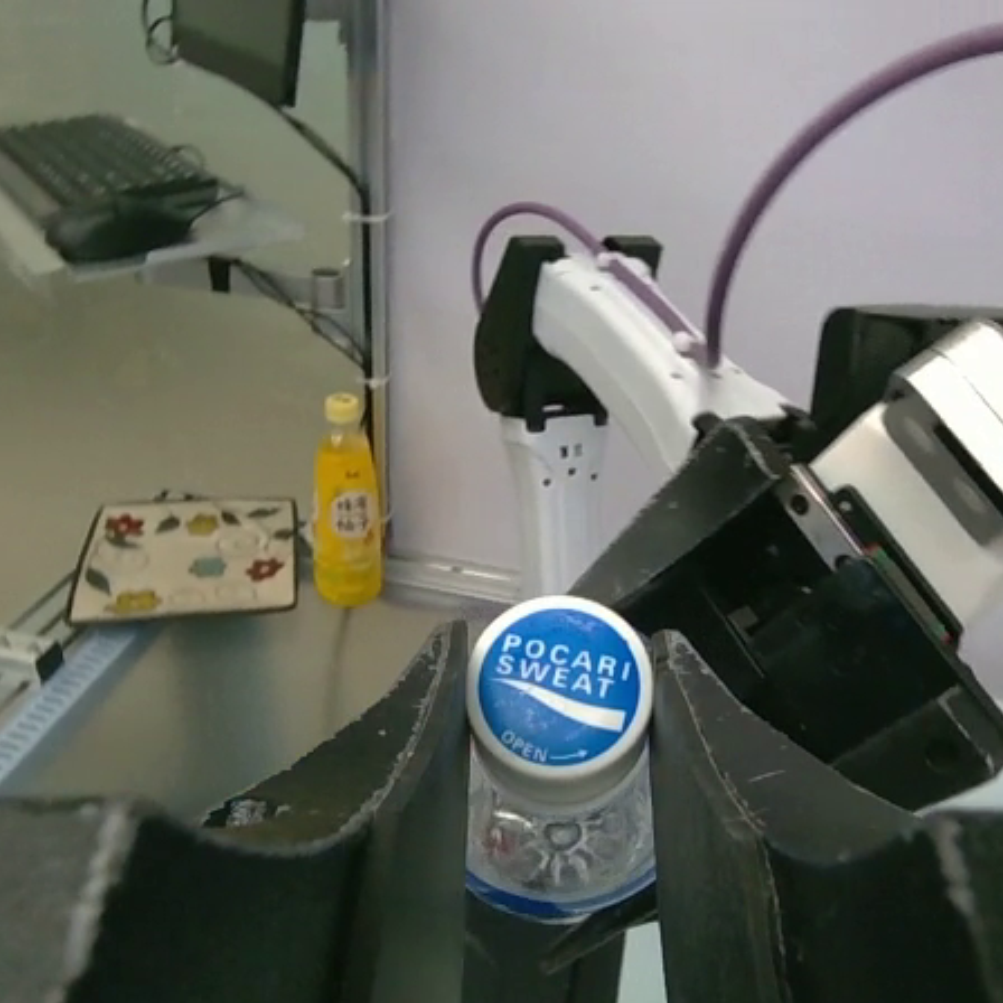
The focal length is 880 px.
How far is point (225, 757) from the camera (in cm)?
73.0
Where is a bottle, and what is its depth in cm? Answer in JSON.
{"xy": [348, 491], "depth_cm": 83.3}
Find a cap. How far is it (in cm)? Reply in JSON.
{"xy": [560, 672], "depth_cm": 11.7}
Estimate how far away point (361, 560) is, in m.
0.880
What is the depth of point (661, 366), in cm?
41.6
